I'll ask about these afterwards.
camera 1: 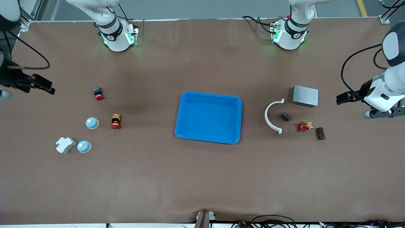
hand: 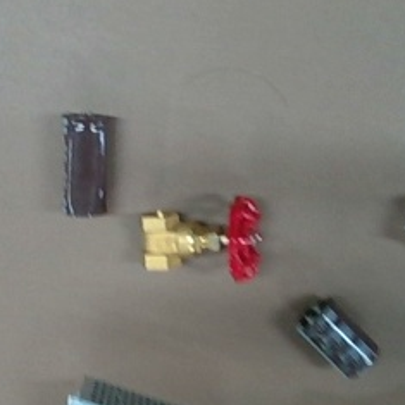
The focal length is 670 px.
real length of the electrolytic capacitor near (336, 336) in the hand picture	0.054 meters
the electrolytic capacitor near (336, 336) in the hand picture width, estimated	0.028 meters
